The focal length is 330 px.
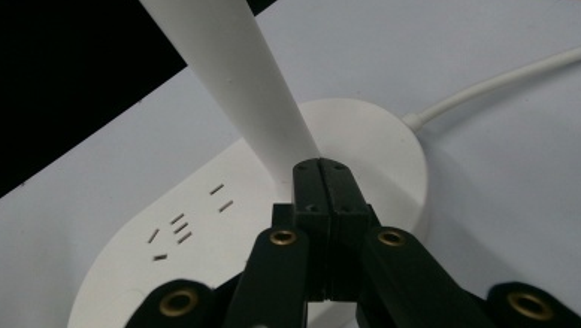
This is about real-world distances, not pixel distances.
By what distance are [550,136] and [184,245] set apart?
0.178m

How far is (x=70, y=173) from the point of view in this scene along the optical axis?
0.896ft

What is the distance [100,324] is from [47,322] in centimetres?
8.4

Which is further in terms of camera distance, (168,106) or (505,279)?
(168,106)

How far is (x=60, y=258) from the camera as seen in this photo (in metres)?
0.219

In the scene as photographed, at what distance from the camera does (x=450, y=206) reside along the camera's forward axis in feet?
0.494

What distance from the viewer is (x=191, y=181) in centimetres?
17.3

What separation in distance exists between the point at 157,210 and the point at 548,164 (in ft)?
0.617

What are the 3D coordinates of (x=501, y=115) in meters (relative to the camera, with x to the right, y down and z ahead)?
(0.108, -0.025, 0.168)

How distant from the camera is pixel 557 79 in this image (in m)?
0.168

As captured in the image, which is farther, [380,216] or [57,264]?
[57,264]

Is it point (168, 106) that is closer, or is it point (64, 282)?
point (64, 282)

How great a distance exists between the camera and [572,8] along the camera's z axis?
19.0cm

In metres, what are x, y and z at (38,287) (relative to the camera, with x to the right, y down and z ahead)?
(-0.167, 0.082, 0.211)

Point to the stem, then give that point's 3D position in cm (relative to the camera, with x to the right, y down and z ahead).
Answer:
[230,64], at (-1.6, -2.6, 8.5)

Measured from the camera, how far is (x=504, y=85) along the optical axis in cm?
17.6

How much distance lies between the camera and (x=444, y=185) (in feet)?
0.515

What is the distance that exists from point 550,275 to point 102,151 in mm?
307
